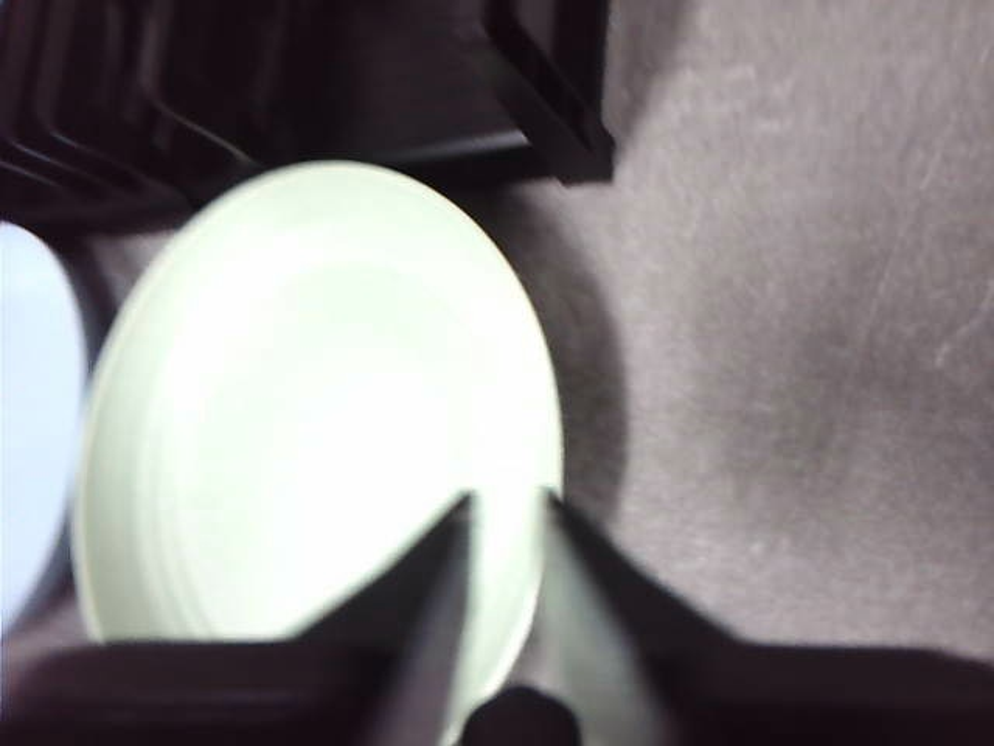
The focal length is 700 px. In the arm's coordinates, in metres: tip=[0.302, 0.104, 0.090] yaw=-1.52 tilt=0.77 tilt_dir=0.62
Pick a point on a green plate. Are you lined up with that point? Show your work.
Green plate: at (312, 404)
Spot straight below the gripper: (645, 546)
Offset right in the image ≈ -0.111 m
Offset up in the image ≈ 0.047 m
Image right, in the arm's axes = (cos(yaw), sin(yaw)) = (cos(-1.52), sin(-1.52)) = (0.051, -0.999)
Image up, in the arm's axes = (-sin(yaw), cos(yaw)) = (0.999, 0.051)
Move = offset right · image right + offset up · image up = -0.111 · (0.051, -0.999) + 0.047 · (0.999, 0.051) = (0.041, 0.113) m
Target = tip + move = (0.302, 0.104) + (0.041, 0.113) = (0.343, 0.217) m
Length of the move = √(0.041² + 0.113²) = 0.120 m
Lined up (within 0.02 m)? 0.120 ≥ 0.02, so no
